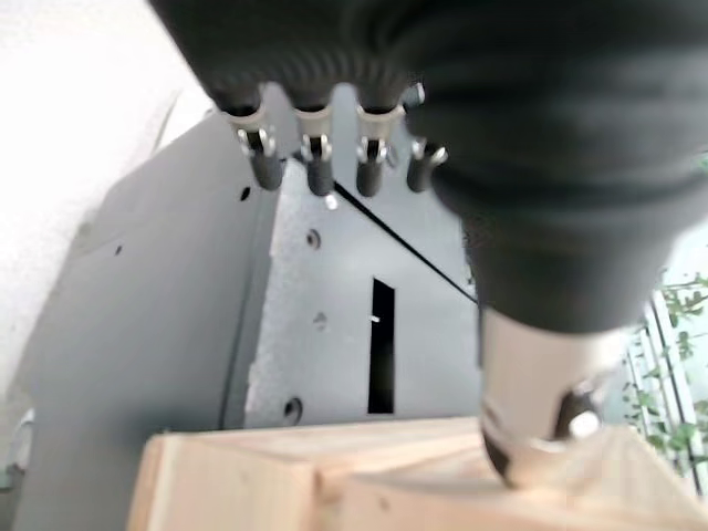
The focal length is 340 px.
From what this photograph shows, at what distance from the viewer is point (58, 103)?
50.5 centimetres

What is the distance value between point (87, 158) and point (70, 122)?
56mm

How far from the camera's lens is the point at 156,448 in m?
0.110

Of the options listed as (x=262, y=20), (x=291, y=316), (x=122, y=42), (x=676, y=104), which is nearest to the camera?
(x=676, y=104)

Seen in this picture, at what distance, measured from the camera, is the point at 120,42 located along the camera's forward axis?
600 millimetres

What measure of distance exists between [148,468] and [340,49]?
0.127 metres

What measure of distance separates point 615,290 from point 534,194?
0.76 inches

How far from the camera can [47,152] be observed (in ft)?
1.583

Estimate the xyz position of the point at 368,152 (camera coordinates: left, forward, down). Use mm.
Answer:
(-3, 152, -59)

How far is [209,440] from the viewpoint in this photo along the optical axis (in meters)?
0.100

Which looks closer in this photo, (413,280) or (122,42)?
(413,280)

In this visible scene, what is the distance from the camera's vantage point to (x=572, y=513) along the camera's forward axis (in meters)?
0.055

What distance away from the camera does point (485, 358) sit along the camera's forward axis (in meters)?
0.070

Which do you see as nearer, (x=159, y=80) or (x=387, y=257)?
(x=387, y=257)

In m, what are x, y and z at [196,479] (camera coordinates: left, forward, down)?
(0.045, 0.095, 0.053)

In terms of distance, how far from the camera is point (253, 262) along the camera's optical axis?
185 mm

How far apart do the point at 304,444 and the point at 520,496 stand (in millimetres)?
66

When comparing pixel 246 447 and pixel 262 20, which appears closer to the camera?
pixel 262 20

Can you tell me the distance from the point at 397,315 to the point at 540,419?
210mm

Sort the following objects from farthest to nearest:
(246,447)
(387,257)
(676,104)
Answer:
(387,257) → (246,447) → (676,104)

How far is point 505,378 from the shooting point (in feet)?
0.220

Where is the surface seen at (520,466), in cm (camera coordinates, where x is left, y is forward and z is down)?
(-3.4, 7.4, 3.9)

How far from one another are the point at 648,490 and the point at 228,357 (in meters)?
0.159
